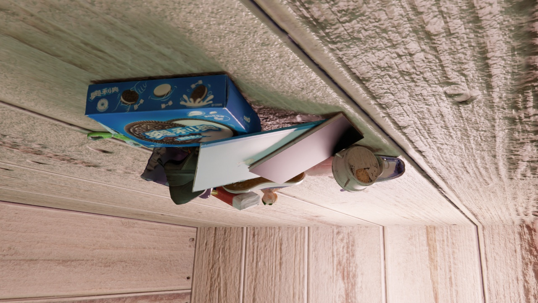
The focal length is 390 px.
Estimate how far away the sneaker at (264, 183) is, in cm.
105.9
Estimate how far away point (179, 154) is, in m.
0.87
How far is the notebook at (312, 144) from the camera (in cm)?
77.2
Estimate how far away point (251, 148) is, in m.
0.73
